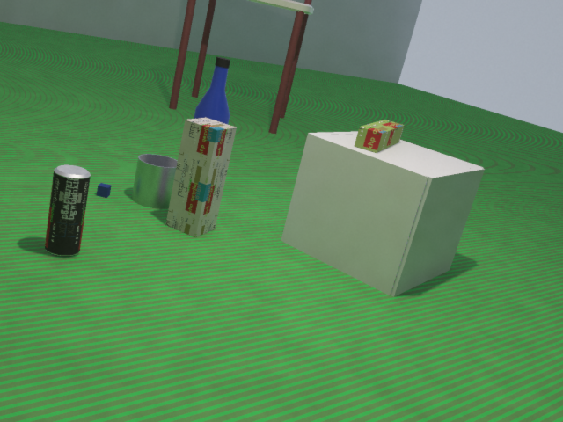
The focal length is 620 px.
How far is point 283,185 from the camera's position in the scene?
161.3 cm

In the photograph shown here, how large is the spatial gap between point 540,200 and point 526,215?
1.032 ft

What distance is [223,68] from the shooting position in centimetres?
129.3

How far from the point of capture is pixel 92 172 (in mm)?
1343

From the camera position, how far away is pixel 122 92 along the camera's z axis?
7.646 feet

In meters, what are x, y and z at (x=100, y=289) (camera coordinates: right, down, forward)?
(-0.256, 0.112, 0.862)

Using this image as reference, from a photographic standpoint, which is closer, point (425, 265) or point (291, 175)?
point (425, 265)

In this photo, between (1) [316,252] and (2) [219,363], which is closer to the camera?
(2) [219,363]

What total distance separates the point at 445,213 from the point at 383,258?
152mm

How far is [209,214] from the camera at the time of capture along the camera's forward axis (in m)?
1.148

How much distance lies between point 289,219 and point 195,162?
0.223 metres

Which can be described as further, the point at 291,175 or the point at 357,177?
the point at 291,175

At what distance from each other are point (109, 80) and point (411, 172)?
181.7 centimetres

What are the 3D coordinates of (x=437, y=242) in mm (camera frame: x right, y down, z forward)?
(290, 58, 1162)

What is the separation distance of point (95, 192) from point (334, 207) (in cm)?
48.5

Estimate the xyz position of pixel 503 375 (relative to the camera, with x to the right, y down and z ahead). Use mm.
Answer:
(321, 239, 910)

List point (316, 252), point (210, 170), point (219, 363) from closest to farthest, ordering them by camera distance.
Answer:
point (219, 363) < point (210, 170) < point (316, 252)

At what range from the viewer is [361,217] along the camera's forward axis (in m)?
1.105

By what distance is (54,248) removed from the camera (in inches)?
36.13

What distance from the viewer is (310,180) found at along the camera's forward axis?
3.804 feet

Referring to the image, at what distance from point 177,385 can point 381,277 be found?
0.500 metres

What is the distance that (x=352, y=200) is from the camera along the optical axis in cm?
111.1

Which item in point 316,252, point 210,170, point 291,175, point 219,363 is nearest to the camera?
point 219,363
